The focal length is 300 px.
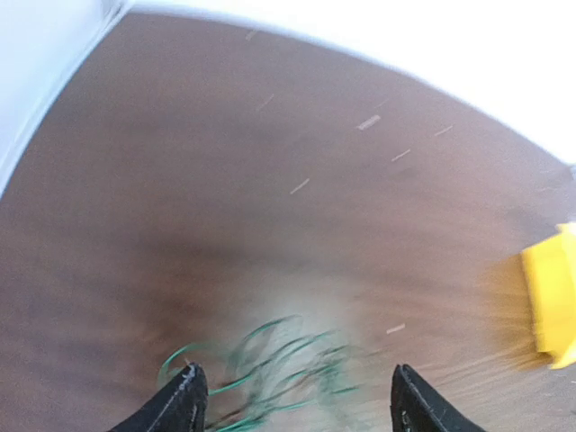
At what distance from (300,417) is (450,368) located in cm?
16.4

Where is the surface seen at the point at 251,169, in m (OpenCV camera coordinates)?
(-0.044, -0.055, 0.296)

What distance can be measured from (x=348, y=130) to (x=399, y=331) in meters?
0.25

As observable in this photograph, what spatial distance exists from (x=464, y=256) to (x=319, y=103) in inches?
10.73

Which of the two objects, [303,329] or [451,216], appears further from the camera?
[451,216]

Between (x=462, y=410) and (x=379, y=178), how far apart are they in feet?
0.91

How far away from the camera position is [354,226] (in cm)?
30.2

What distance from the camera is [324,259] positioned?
0.27 metres

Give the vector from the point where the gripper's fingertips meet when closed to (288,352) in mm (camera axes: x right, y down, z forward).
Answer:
(-7, 48, 133)

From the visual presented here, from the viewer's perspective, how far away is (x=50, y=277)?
0.19m

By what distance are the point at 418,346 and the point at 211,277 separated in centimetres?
20.1

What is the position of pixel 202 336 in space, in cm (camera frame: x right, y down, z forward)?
(-7.0, 8.4, 21.2)

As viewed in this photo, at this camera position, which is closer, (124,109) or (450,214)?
(124,109)

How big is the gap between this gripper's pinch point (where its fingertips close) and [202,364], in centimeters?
13.9

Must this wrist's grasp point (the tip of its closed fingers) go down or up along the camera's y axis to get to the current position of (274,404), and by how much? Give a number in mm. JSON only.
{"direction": "down", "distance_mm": 83}

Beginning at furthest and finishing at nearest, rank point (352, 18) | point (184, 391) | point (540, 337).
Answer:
1. point (352, 18)
2. point (540, 337)
3. point (184, 391)

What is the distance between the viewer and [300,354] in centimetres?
22.7

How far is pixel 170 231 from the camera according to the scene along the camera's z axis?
0.792 feet

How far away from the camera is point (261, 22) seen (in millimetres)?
409

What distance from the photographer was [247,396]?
0.20 metres

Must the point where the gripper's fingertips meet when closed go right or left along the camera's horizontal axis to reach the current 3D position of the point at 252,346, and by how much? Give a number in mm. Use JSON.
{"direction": "left", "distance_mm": 34}

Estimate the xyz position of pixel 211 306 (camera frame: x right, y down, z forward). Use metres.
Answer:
(-0.065, 0.063, 0.225)

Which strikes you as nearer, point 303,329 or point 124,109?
point 303,329

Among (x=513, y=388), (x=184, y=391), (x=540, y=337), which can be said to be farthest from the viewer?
(x=540, y=337)

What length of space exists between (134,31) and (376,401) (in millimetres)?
565

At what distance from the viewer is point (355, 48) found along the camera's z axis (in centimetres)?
44.8

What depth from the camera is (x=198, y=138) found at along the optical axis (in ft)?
0.97
